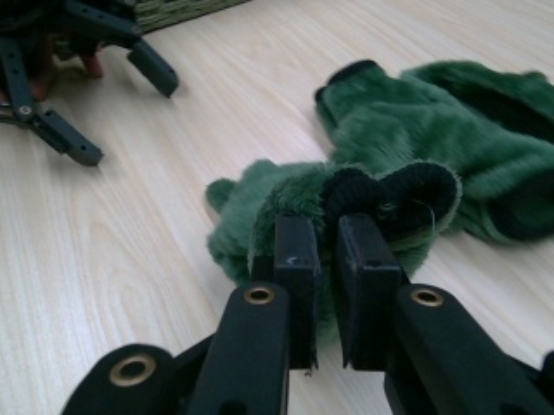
Question: Please report the distance between the lens and the garment near (471, 165). Use inches. Tell me briefly.
Answer: The depth of the garment near (471, 165) is 7.3 in.

Question: Could you estimate how far pixel (194, 31) is from the camera? Use inches. Tell me briefly.
Answer: In this image, the depth of pixel (194, 31) is roughly 14.0 in.

Question: Checking: how far is pixel (324, 384) from pixel (128, 388)? Use inches. Tell me briefly.
Answer: Between pixel (324, 384) and pixel (128, 388), the distance is 5.5 in.

Question: Give the depth of pixel (128, 388) relative to the camera. Use inches. Tell me briefly.
Answer: Pixel (128, 388) is at a depth of 2.1 in.

Question: depth from camera for pixel (229, 56)
Use inches. Tell me briefly.
Answer: Measured from the camera, pixel (229, 56) is 13.0 in away.

Question: Of the two, pixel (108, 82) and pixel (534, 239), which one is farther back? Tell me briefly.
Answer: Of the pair pixel (108, 82) and pixel (534, 239), the one farther out is pixel (108, 82).

Question: What's the length of the vector from the garment near (471, 165) to pixel (108, 82)? Use inches. Tell me briefly.
Answer: The estimated distance from pixel (108, 82) to the garment near (471, 165) is 11.1 in.

